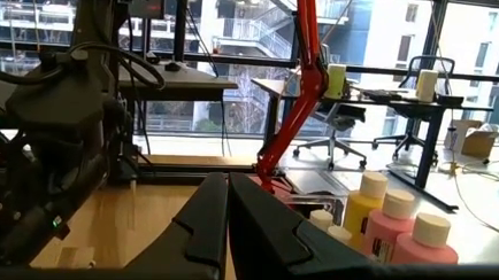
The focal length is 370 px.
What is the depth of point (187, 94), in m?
1.262
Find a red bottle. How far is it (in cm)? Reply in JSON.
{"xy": [389, 219], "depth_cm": 37.7}
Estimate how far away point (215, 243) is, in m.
0.063
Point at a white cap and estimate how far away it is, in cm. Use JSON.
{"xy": [432, 226], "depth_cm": 32.3}
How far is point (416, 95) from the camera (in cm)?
271.9
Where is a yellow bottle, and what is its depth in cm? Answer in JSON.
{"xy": [366, 200], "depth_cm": 42.1}
